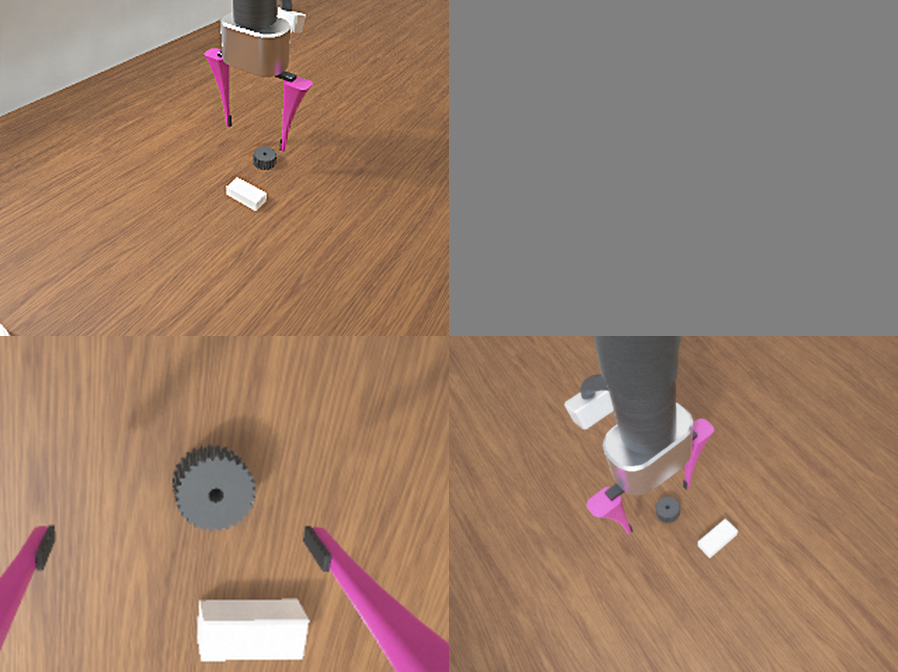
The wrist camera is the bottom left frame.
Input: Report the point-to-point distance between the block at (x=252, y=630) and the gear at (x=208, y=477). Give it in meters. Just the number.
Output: 0.078
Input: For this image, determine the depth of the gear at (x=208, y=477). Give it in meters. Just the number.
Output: 0.162
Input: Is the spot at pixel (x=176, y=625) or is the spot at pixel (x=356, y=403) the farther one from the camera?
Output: spot at pixel (x=176, y=625)
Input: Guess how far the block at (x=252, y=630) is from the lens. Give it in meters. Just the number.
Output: 0.198
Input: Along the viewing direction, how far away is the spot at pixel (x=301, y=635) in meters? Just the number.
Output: 0.204
